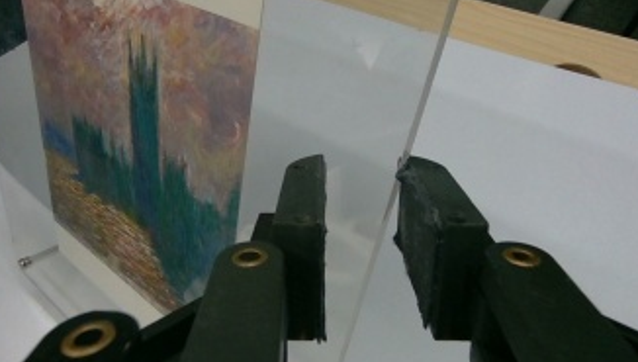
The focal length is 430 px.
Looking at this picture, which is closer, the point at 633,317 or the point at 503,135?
the point at 633,317

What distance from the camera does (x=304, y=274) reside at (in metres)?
0.07

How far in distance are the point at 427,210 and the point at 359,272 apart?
2.8 centimetres

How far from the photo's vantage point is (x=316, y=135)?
0.314ft

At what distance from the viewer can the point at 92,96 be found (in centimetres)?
17.8

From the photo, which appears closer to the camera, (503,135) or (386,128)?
(386,128)

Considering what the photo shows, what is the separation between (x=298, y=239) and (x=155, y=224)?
12.9cm

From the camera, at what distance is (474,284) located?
0.246 feet

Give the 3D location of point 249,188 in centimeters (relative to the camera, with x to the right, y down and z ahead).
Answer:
(-2.0, 0.2, 12.2)

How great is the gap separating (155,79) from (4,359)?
251 mm

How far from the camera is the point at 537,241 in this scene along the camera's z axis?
11.03 inches

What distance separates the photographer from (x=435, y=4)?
75mm

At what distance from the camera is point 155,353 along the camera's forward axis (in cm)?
6.2

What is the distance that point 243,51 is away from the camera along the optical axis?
0.10 m

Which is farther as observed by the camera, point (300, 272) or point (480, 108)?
point (480, 108)

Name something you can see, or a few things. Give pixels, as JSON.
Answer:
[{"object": "clear panel", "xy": [353, 77]}]

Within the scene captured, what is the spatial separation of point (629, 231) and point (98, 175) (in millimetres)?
316

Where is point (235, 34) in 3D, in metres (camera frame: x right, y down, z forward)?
(-0.021, -0.037, 0.106)
